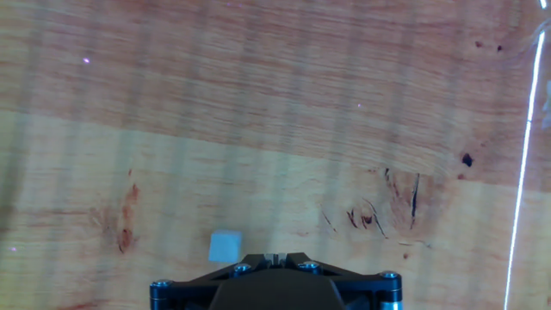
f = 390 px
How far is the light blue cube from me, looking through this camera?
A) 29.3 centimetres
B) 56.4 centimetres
A) 29.3 centimetres
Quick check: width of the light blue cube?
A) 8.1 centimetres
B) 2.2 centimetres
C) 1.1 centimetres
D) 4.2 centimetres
B) 2.2 centimetres
